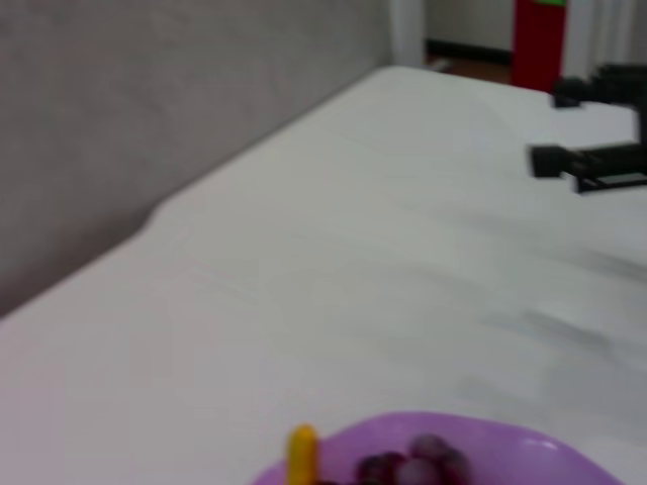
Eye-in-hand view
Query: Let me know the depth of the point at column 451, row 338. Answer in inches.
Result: 16.9 in.
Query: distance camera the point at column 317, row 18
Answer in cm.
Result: 74.7 cm.
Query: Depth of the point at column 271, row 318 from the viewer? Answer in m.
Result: 0.470 m.
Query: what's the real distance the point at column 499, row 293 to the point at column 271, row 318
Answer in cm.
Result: 17.2 cm.
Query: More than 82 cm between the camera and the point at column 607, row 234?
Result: No.
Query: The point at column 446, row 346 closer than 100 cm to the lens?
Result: Yes.
